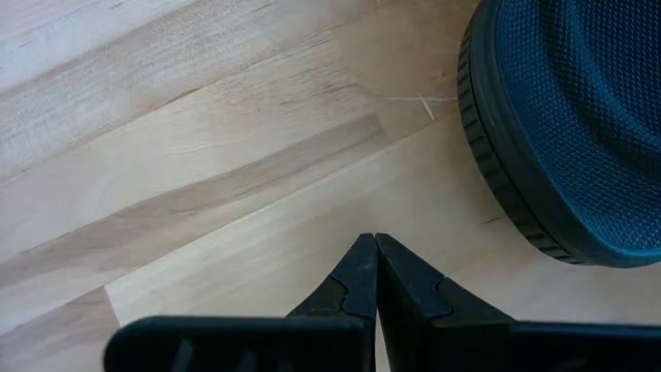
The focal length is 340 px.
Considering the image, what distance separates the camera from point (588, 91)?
0.311ft

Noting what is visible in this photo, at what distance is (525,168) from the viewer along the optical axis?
9.7 cm

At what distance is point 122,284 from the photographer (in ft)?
0.352

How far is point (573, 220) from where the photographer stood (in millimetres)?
93

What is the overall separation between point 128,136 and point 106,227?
0.031 meters

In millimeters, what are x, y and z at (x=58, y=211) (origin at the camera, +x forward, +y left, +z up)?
(109, 91, -7)

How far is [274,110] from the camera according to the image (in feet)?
0.380

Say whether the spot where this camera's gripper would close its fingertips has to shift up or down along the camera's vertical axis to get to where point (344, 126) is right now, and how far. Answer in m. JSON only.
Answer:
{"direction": "up", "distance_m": 0.041}

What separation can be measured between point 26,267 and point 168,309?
1.88 inches

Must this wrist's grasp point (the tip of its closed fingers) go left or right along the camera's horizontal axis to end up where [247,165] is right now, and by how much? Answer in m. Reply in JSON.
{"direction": "left", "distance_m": 0.039}

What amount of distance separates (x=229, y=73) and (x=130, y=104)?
3.5 cm

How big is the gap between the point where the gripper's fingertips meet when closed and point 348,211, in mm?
13

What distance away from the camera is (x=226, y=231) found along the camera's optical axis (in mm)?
111

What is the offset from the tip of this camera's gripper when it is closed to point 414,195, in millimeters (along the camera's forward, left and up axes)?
(5, -18, 17)

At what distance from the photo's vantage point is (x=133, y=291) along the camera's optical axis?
0.107m

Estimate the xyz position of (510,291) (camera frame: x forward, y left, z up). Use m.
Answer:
(0.111, -0.059, -0.034)

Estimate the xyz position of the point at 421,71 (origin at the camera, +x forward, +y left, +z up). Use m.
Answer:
(0.119, -0.032, 0.042)

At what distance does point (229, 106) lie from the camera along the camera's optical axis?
11.5cm

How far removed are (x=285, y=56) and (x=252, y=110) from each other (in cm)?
2.3

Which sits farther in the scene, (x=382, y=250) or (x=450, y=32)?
(x=450, y=32)

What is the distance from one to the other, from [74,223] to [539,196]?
146 millimetres

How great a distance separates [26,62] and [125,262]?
0.252 ft

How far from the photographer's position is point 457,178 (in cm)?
11.6
